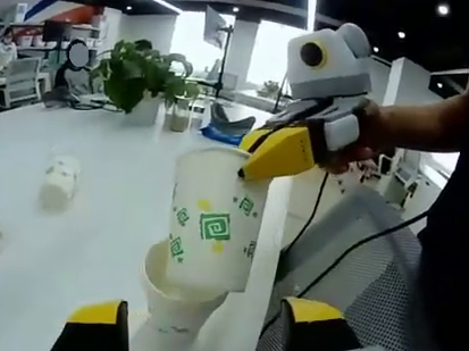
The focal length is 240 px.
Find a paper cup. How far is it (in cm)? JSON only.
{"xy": [217, 209], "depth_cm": 13.9}
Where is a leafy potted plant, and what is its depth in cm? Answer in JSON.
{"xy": [136, 75], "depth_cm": 68.3}
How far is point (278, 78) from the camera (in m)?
4.879
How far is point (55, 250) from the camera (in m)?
0.273
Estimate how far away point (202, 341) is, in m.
0.216
